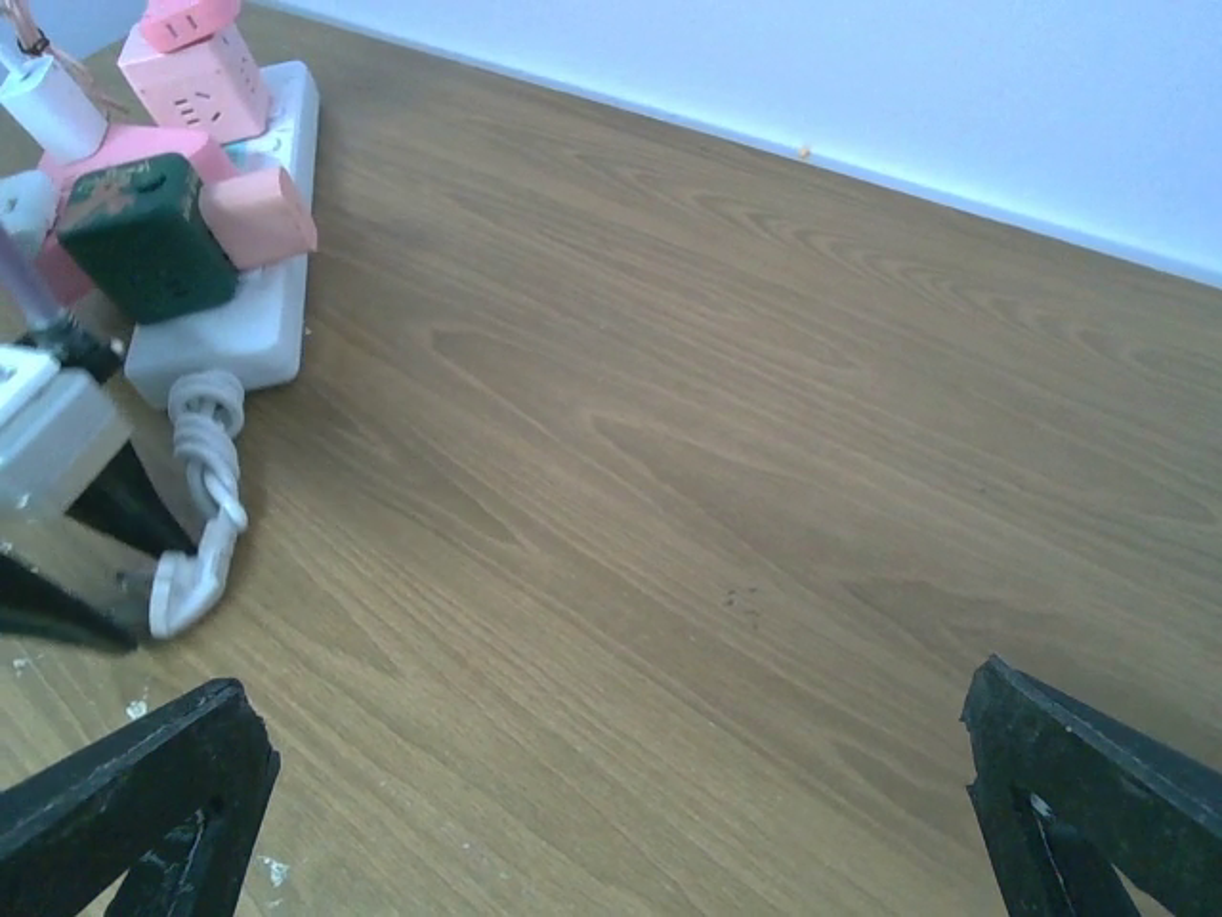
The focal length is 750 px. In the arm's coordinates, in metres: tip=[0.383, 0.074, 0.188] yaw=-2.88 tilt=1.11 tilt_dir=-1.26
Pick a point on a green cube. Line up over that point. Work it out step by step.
Green cube: pixel (134, 230)
Where the gripper would land: (669, 899)
Error right in the picture ≈ -0.224 m
Error up in the picture ≈ 0.250 m
Picture right, in the arm's axes = (cos(yaw), sin(yaw)) = (cos(-2.88), sin(-2.88)) = (-0.966, -0.259)
Picture up, in the arm's axes = (-sin(yaw), cos(yaw)) = (0.259, -0.966)
Move = error right × picture right + error up × picture up = -0.224 × (-0.966, -0.259) + 0.250 × (0.259, -0.966) = (0.281, -0.183) m
Goal = tip + move = (0.383, 0.074) + (0.281, -0.183) = (0.664, -0.109) m
Length of the move = √(0.281² + (-0.183)²) = 0.335 m
Lined up to begin with (within 0.02 m)? 0.335 ≥ 0.02, so no
